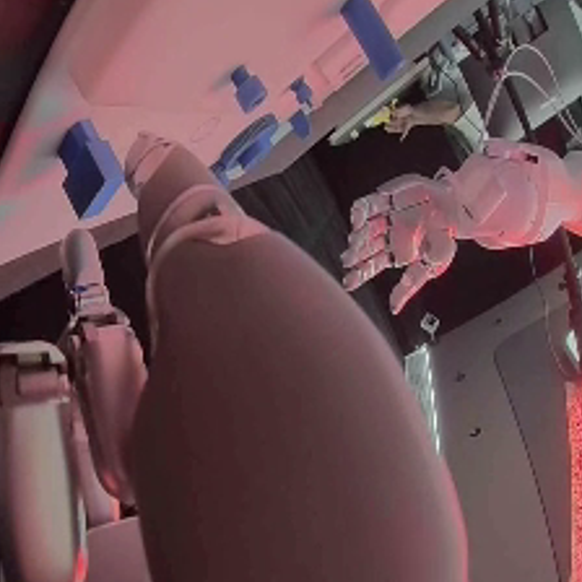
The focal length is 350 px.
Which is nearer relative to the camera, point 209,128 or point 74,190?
point 74,190

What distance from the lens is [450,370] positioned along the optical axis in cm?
249.5

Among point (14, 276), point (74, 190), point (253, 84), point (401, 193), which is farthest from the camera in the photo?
point (401, 193)

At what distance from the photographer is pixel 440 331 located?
2790 millimetres

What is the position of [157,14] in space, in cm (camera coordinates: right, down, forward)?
(-3.0, -5.8, 7.6)

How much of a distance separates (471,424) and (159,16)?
7.547 feet

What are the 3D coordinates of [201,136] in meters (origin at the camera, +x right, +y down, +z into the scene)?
(-0.056, -0.084, 0.221)

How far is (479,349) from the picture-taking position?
7.953 ft

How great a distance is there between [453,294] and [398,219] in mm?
2564

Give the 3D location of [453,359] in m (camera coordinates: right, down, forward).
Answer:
(1.237, 0.389, 2.561)

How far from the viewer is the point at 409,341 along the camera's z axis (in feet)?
9.19

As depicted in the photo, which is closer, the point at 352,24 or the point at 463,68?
the point at 352,24

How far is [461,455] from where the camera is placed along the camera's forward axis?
6.055 ft

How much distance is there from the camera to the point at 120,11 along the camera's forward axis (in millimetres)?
72

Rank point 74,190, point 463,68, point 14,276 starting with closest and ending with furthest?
point 74,190 < point 14,276 < point 463,68

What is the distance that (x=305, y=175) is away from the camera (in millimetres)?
2210

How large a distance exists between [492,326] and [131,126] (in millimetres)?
2878

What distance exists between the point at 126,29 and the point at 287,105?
25.9 centimetres

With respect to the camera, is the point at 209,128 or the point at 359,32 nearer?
the point at 359,32

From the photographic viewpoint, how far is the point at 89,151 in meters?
0.11

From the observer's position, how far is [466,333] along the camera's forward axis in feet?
8.80

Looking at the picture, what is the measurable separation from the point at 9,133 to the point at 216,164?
0.21 metres

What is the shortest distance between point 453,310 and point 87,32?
3011mm
